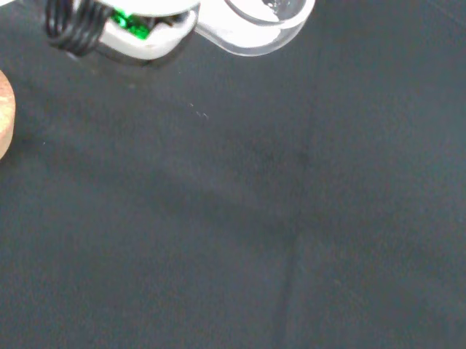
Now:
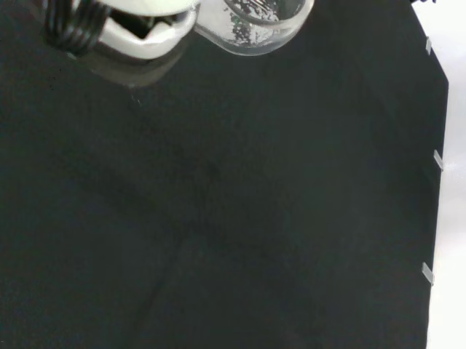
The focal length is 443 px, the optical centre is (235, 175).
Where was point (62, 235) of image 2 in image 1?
[174, 263]
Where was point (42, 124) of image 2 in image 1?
[122, 165]
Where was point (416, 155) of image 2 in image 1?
out of view
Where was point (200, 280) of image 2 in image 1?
[329, 272]
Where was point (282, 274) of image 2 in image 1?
[420, 243]
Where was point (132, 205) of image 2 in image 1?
[231, 216]
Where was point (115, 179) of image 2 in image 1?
[206, 196]
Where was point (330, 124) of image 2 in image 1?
[417, 70]
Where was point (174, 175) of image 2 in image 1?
[264, 174]
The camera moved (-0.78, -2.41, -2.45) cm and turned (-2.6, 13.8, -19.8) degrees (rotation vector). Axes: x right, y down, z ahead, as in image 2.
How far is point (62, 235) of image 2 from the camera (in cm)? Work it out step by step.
In image 1: (174, 263)
Lens distortion: small
With the camera's turn undone = (174, 263) rotated by (2.6, -13.8, 19.8) degrees = (37, 202)
Shift in y = 202 - 235 = -33 px
Pixels from centre = 202 - 175 = 27 px
Depth = (focal length × move down - pixels from centre × move ahead) / shift = (443 × (-2.41) - 27 × (-2.45)) / (-33) = (-1067.63 - (-66.15)) / (-33) = -1001.48 / (-33) = 30.3 cm
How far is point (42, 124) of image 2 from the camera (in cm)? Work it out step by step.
In image 1: (122, 165)
Lens distortion: small
With the camera's turn undone = (122, 165) rotated by (2.6, -13.8, 19.8) degrees = (15, 82)
Shift in y = 82 - 124 = -42 px
Pixels from centre = 82 - 175 = -93 px
Depth = (focal length × move down - pixels from centre × move ahead) / shift = (443 × (-2.41) - (-93) × (-2.45)) / (-42) = (-1067.63 - 227.85) / (-42) = -1295.48 / (-42) = 30.8 cm
